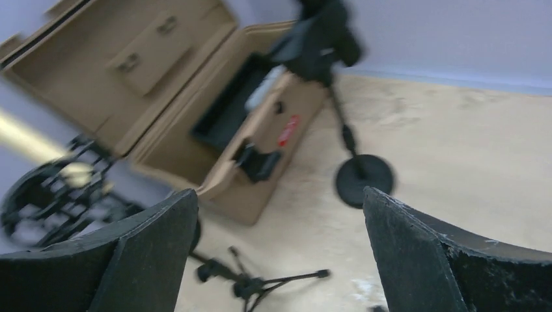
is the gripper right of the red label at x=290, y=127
no
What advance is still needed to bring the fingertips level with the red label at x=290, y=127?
approximately 0.370 m
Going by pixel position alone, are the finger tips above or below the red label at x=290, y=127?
below
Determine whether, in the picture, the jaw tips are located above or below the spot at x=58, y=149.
below
